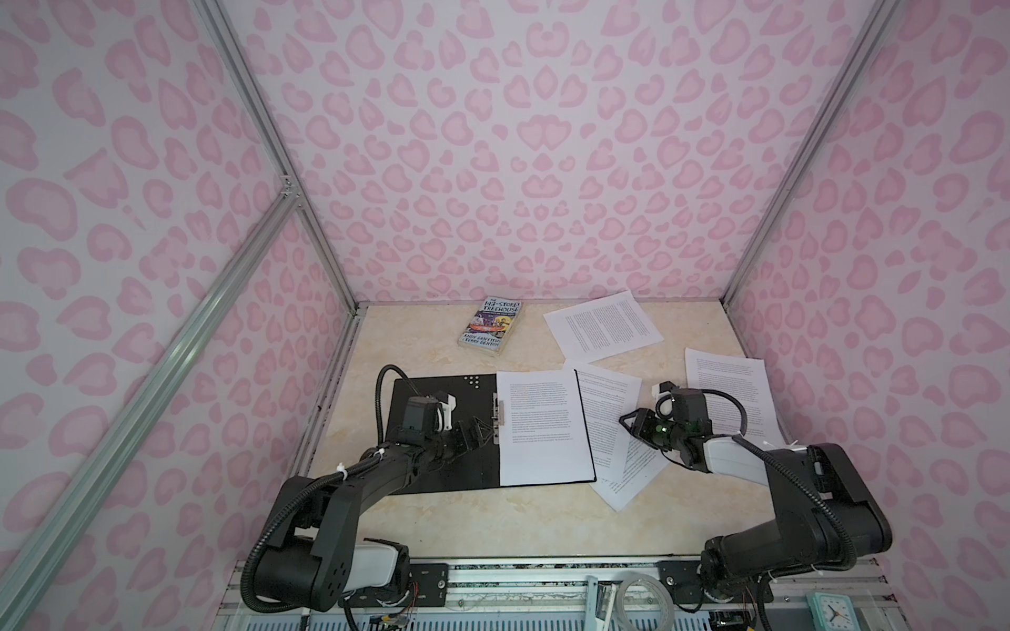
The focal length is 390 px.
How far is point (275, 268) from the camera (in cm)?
91.9
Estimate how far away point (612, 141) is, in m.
0.909
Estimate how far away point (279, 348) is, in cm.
93.3
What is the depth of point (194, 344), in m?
0.650
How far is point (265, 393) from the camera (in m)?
0.876
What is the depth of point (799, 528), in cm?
45.7
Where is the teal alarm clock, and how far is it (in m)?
(829, 611), 0.698 m
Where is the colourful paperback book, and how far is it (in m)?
(488, 328), 1.133 m
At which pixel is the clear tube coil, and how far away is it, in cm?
(623, 622), 71.0 cm
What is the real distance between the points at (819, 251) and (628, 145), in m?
0.502
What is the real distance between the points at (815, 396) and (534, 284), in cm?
77.8
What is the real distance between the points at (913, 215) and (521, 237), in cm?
80.2
